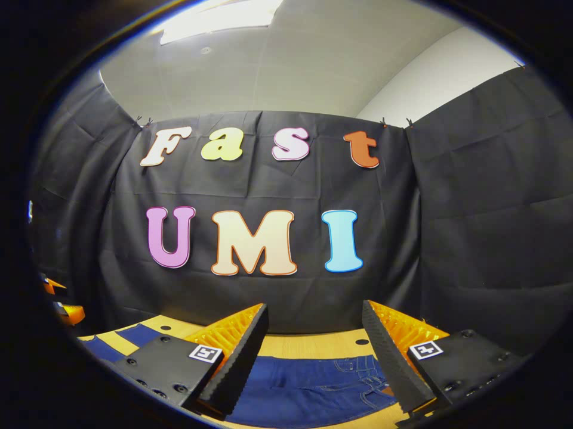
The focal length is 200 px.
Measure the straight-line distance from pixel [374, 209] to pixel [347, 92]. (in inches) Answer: Looks like 78.3 inches.
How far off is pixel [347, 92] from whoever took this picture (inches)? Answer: Depth: 72.6 inches.
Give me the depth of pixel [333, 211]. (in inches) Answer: Close to 34.3 inches.
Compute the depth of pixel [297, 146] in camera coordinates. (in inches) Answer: Roughly 38.8 inches from the viewpoint.
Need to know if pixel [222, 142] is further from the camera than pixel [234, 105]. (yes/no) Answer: No
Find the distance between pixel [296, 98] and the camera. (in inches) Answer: Its depth is about 78.2 inches.
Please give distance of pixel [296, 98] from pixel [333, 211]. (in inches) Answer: approx 78.3 inches
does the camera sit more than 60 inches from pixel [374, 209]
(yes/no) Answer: No
